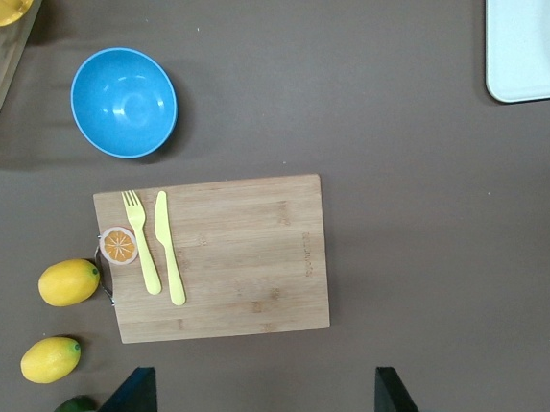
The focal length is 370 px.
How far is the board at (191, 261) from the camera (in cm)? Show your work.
Physical span ≈ 34.4 cm
Edge pixels: (101, 268), (324, 251)
Span in pixels = sqrt((324 - 101)^2 + (268 - 251)^2) = 224 px
Depth = focal length * physical span / span in pixels = 370 * 34.4 / 224 = 56.8 cm
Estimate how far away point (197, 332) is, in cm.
58.6
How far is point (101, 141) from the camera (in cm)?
49.2
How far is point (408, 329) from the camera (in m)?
0.598
